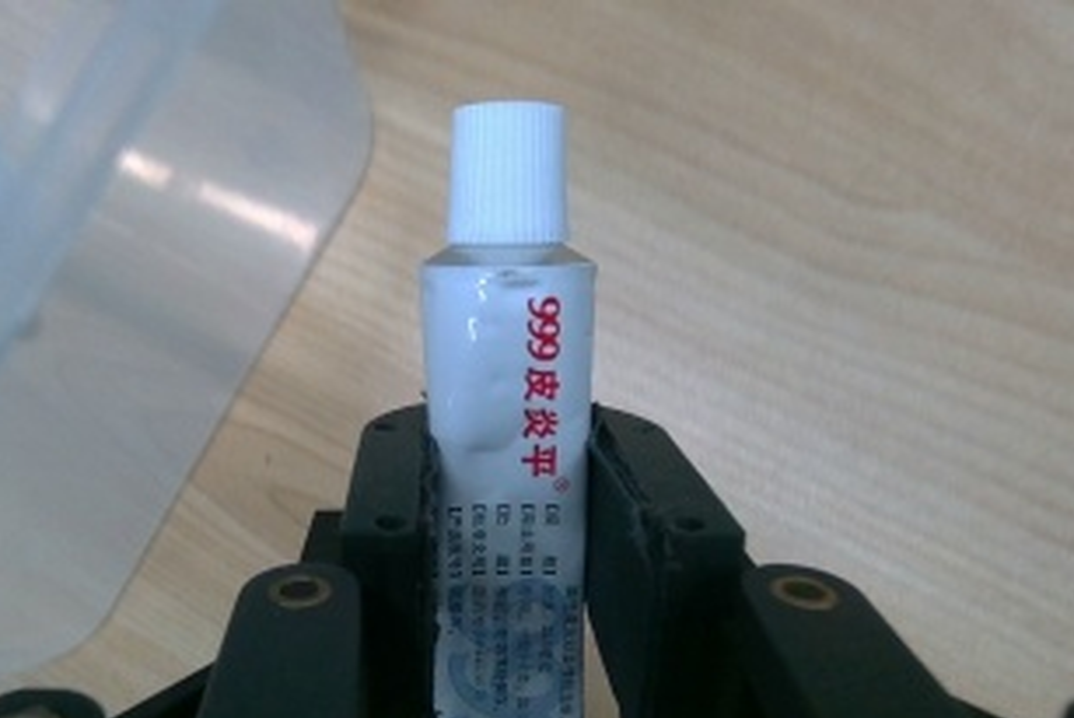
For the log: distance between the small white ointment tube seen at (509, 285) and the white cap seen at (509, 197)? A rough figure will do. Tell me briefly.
They're about 1 cm apart.
